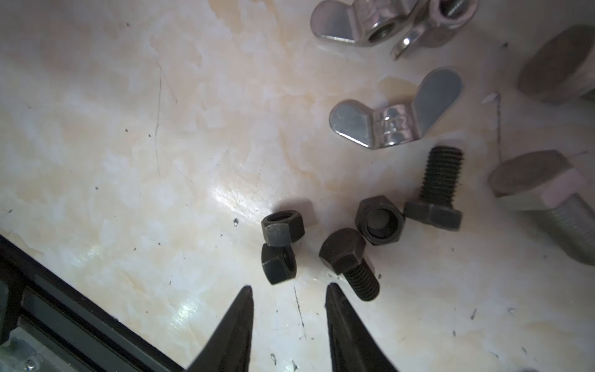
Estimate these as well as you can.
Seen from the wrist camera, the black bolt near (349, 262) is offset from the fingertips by 2.7cm right.
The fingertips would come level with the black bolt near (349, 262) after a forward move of 1.0cm.
